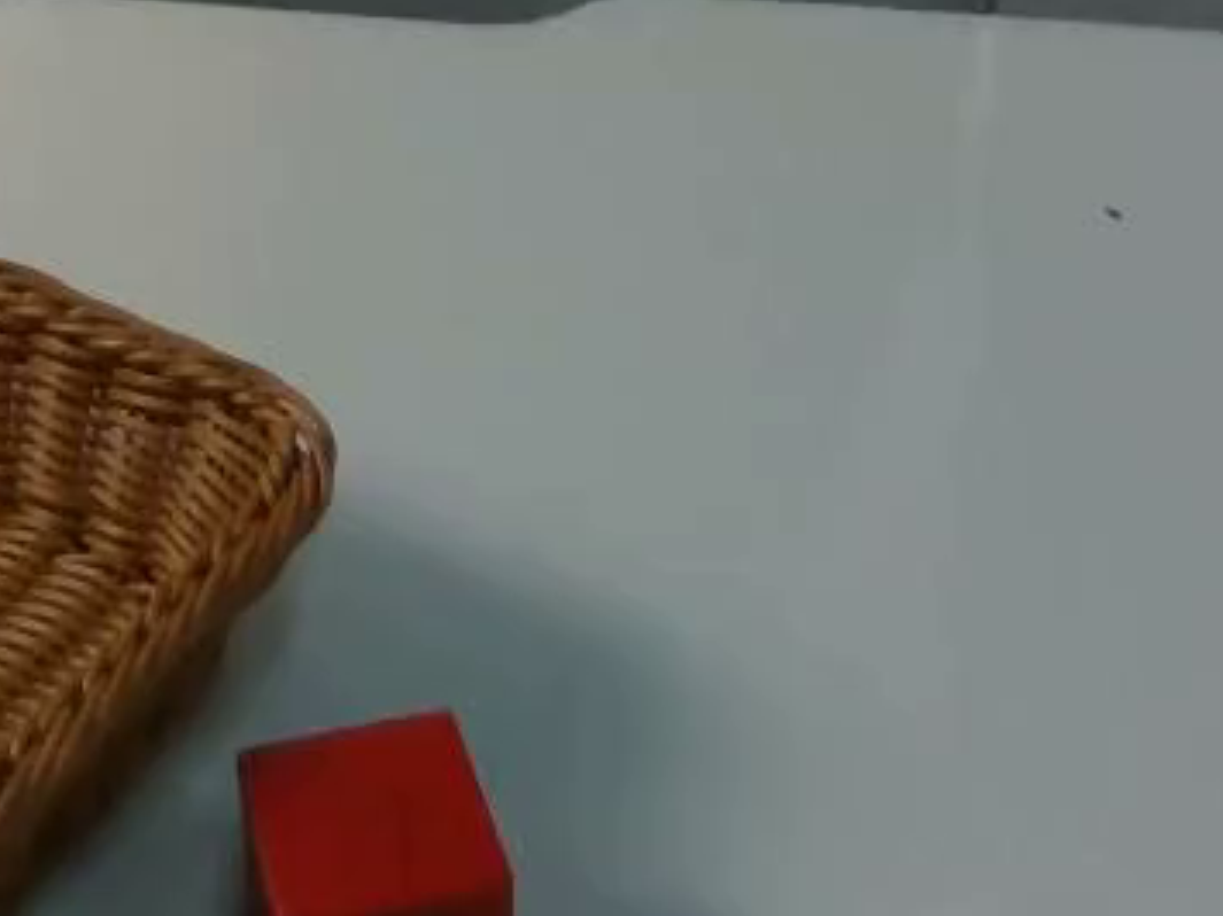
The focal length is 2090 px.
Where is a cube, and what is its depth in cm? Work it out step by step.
Position in the image: (370, 828)
Edges: (257, 906), (503, 857)
Apparent span = √((503 - 257)² + (906 - 857)²) = 251 px
True span ≈ 5.1 cm
Distance from the camera = focal length · true span / apparent span = 2090 · 5.1 / 251 = 42.5 cm
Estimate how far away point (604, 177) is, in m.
0.673
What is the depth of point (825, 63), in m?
0.717
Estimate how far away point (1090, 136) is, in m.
0.684
